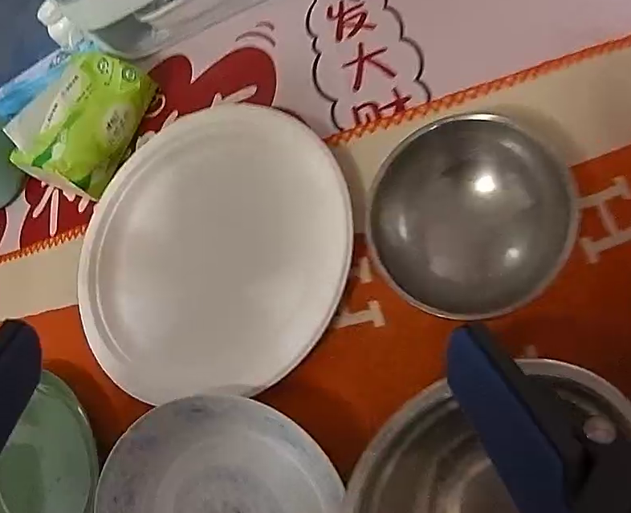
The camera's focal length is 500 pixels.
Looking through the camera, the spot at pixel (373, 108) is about thirty-four centimetres away.
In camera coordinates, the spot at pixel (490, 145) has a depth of twenty-five centimetres.
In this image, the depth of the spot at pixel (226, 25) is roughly forty-three centimetres.
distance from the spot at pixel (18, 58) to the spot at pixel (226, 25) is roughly thirty-seven centimetres
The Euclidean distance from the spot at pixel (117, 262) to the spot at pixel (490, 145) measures twenty-nine centimetres.
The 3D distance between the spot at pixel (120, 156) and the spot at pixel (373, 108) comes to twenty-three centimetres.
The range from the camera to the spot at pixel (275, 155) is thirty-five centimetres.
